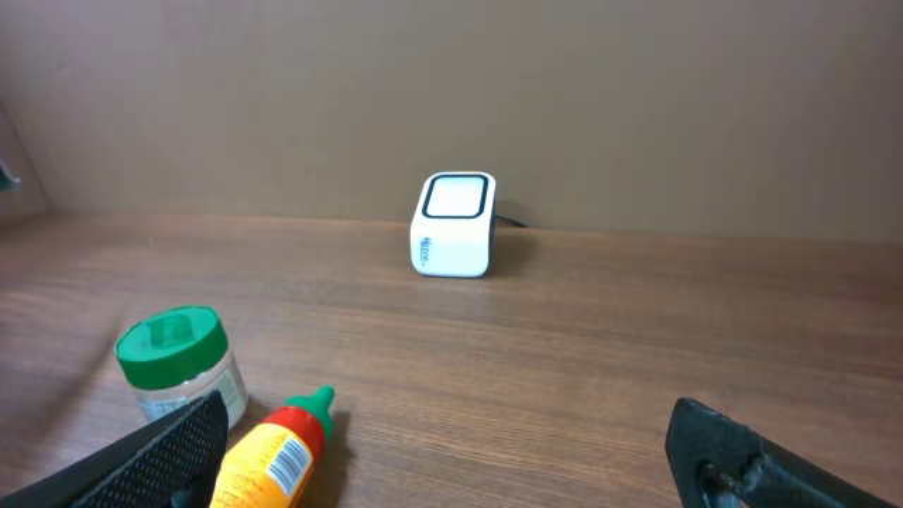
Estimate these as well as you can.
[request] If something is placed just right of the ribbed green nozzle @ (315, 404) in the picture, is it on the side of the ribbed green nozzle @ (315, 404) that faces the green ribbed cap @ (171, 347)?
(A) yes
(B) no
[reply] B
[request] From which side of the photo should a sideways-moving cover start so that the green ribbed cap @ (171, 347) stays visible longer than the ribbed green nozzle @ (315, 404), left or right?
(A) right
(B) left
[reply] A
